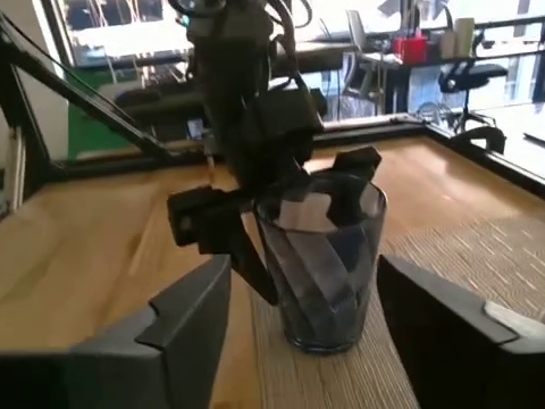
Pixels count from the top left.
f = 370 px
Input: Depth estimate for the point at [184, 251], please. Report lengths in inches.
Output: 16.7 inches.
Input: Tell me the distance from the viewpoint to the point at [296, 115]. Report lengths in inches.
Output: 10.5 inches.
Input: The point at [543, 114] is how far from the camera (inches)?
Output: 133.7 inches.
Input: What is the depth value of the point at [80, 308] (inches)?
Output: 13.7 inches.
